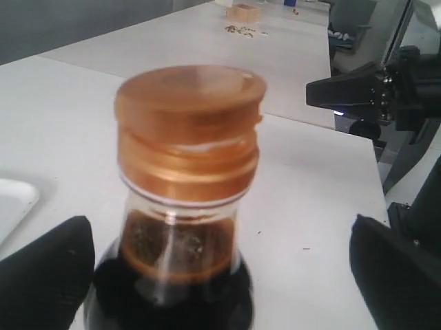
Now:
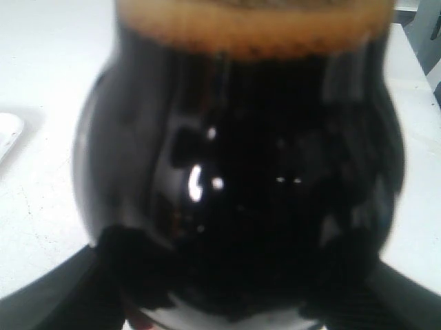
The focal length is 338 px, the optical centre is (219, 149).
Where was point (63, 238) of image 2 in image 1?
hidden
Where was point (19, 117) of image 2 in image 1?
[36, 187]
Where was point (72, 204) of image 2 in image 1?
hidden
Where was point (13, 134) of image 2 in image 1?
[29, 203]
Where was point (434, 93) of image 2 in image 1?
[387, 210]
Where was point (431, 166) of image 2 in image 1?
hidden
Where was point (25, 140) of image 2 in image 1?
[37, 209]
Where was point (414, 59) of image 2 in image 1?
[377, 176]
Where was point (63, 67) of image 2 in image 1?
[79, 143]
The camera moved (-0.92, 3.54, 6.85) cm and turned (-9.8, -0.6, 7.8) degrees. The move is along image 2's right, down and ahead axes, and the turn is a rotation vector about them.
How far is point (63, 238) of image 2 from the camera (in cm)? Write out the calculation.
Match in image 1: hidden, so can't triangulate
Depth by eye ~ 23.0 cm
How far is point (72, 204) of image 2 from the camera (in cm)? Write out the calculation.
Match in image 1: hidden, so can't triangulate
Depth by eye ~ 25.4 cm
